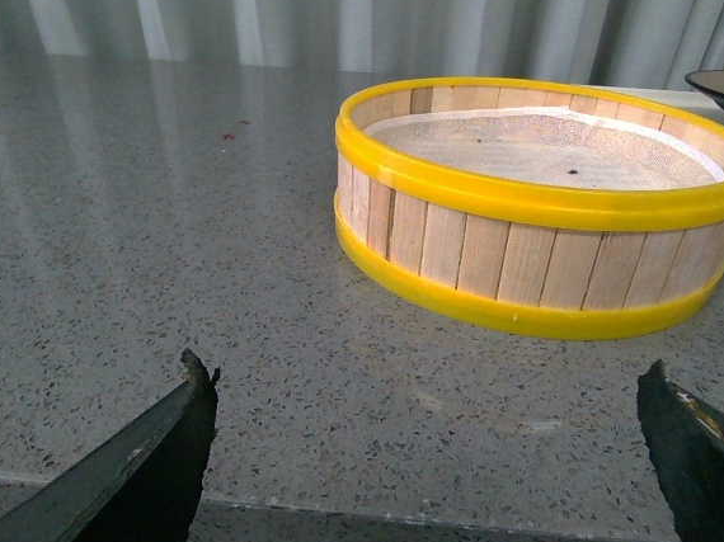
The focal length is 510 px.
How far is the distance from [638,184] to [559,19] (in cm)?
49.6

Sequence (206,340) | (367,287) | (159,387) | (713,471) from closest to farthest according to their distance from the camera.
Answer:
(713,471)
(159,387)
(206,340)
(367,287)

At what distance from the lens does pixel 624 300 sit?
20.8cm

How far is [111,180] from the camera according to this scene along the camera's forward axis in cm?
35.9

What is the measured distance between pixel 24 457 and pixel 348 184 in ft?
0.56

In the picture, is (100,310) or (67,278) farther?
(67,278)

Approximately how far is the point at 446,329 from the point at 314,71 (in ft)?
2.03

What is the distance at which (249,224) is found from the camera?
0.31 meters

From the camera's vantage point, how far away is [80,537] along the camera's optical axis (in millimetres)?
61

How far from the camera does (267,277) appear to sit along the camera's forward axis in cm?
25.5

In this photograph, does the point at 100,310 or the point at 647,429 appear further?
the point at 100,310

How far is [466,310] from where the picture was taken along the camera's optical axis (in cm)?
22.1

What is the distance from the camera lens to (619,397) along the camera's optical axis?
0.19 meters

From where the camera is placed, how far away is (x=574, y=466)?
161 millimetres

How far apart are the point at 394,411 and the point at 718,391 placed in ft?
0.42

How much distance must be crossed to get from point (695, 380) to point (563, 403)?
0.199ft

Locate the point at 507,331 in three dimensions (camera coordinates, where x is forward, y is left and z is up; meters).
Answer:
(0.219, -0.064, -0.027)

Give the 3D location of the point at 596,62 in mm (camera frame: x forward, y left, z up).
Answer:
(734, -342, 304)

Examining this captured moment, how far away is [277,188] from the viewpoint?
35.5 cm

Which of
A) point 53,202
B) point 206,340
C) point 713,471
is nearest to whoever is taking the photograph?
point 713,471

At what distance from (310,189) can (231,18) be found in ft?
1.69

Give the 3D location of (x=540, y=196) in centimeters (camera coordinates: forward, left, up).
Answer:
(18.8, -6.7, 2.8)

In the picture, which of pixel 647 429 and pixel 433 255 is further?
pixel 433 255
